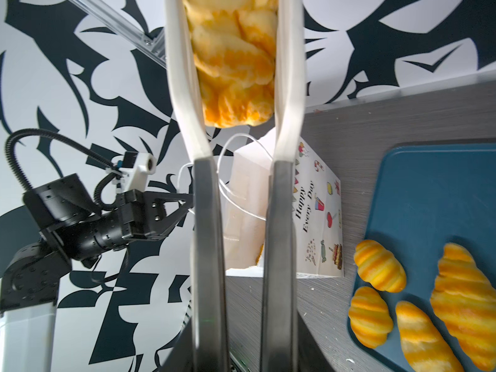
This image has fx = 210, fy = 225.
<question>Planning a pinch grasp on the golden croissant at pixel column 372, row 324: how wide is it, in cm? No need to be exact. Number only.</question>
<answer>7</answer>
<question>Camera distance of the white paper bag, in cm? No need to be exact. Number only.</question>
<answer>40</answer>
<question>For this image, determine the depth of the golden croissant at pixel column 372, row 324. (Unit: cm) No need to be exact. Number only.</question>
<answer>36</answer>
